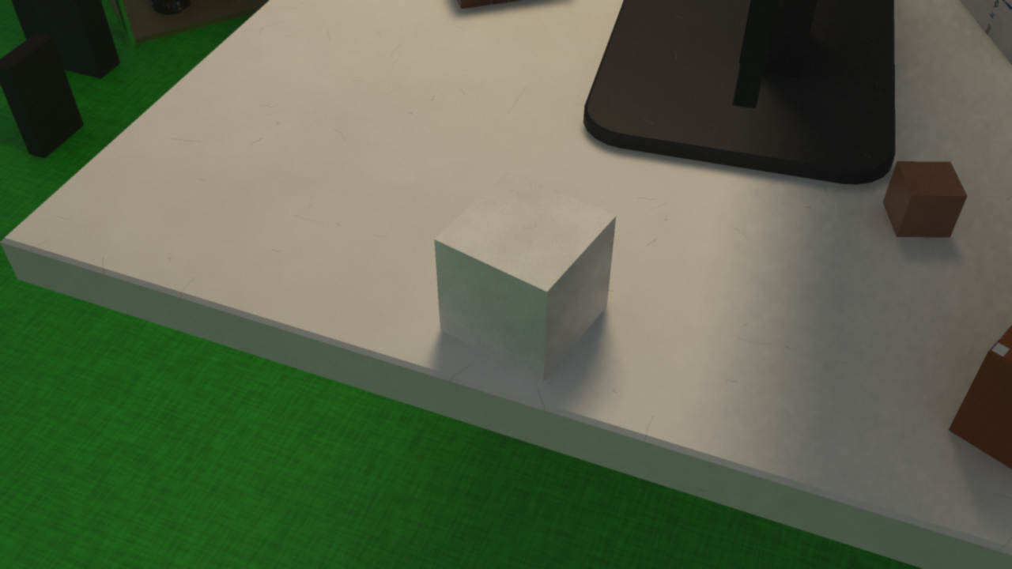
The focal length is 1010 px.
Work out how far pixel (969, 310) is from the camera's viewpoint. Answer: 46.9 cm.
The cube at (924, 199) closer than pixel (621, 98)? Answer: Yes.
Check whether pixel (511, 303) lies at a greater depth than pixel (315, 35). Answer: No.
Taking depth into account, what's the distance between the cube at (924, 199) and pixel (315, 35)? Answer: 37.6 cm.
